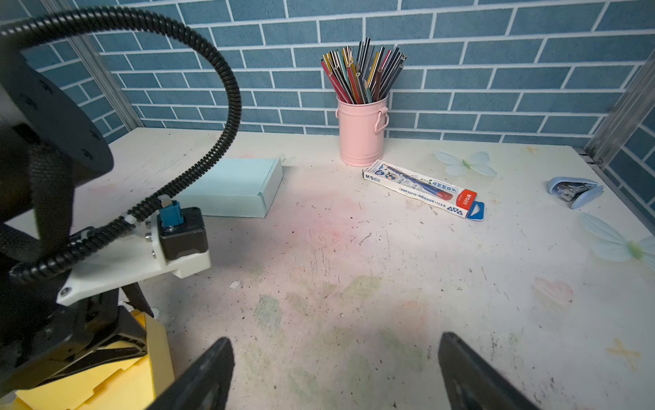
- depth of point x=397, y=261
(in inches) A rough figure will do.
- Close to 12 inches.
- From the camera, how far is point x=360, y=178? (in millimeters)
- Somewhere near 446 millimeters.
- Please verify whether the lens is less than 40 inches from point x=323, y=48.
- Yes.
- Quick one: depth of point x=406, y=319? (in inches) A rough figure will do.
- The camera is 10 inches from point x=406, y=319.
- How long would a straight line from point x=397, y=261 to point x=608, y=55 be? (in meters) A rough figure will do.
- Straight line: 0.51 meters.
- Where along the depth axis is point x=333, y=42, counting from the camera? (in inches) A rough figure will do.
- Around 19 inches.
